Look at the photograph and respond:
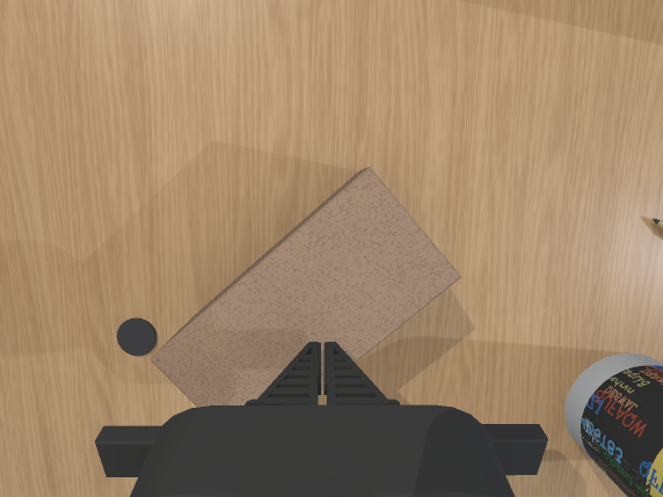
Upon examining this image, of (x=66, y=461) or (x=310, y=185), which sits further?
(x=66, y=461)

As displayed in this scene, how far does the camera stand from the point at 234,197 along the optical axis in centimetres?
21.1

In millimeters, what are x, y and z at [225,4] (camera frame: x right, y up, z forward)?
(-50, 115, 197)

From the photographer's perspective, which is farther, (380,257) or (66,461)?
(66,461)

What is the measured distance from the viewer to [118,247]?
21.4 cm

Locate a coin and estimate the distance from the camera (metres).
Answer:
[137, 336], 0.220 metres

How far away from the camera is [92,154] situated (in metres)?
0.207

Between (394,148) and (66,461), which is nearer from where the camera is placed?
(394,148)

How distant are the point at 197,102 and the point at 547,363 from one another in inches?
8.90

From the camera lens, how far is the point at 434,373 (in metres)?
0.226

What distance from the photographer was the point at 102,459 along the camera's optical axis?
0.108 metres

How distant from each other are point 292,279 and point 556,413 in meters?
0.175

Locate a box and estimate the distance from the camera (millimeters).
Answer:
[311,295], 160 millimeters

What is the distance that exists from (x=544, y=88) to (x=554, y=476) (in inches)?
8.27

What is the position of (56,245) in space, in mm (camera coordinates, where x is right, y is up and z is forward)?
(-142, 2, 214)

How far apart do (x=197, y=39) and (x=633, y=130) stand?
215 mm

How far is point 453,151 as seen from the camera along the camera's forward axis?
0.683 ft

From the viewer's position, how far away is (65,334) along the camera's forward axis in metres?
0.221

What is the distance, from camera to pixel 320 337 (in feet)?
0.533
